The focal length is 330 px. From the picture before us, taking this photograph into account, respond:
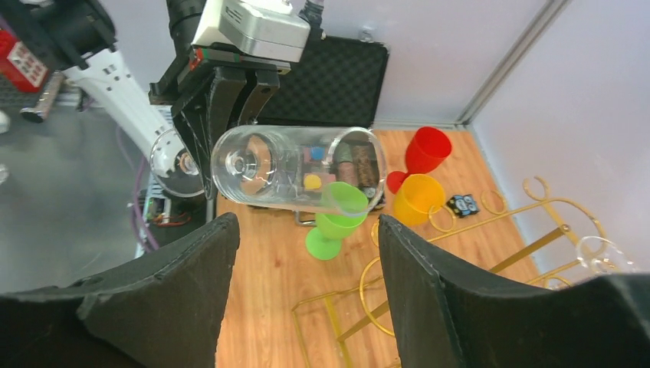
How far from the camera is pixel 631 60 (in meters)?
0.591

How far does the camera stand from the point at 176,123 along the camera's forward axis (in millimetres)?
284

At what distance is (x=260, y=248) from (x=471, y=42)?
68.9cm

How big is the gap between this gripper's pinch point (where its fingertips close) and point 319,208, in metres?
0.034

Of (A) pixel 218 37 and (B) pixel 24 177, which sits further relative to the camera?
(B) pixel 24 177

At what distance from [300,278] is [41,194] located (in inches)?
20.49

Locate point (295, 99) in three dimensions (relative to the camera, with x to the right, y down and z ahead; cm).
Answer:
(-6.1, -19.3, 76.8)

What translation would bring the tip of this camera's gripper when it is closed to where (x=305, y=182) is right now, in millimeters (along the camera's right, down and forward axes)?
(-3, -18, 28)

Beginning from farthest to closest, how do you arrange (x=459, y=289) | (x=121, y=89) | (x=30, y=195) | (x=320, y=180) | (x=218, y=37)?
(x=30, y=195)
(x=121, y=89)
(x=218, y=37)
(x=320, y=180)
(x=459, y=289)

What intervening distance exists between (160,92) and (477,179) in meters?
0.809

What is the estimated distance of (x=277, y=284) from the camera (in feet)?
2.032

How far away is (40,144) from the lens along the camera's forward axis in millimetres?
675

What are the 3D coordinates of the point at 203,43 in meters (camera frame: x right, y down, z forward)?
(-0.077, -0.091, 0.214)

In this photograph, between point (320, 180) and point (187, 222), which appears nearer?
point (320, 180)

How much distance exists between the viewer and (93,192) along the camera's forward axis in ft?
2.110

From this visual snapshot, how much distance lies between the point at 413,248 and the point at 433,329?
28mm

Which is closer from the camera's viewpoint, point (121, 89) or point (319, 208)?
point (319, 208)

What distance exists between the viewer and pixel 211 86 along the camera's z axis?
22.3 centimetres

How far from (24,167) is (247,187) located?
2.282 feet

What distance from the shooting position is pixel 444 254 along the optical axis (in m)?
0.096

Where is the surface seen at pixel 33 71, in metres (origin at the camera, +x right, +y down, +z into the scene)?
(-0.590, -0.226, 0.667)

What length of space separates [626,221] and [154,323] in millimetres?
792

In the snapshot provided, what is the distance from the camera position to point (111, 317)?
0.062m

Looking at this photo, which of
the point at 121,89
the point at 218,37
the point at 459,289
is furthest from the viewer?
the point at 121,89

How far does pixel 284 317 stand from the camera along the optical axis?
1.933ft

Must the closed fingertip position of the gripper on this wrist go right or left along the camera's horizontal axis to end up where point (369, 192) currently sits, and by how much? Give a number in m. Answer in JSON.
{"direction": "right", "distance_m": 0.032}

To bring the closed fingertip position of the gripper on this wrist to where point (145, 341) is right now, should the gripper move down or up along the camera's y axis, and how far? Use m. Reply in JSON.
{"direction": "down", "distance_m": 0.018}
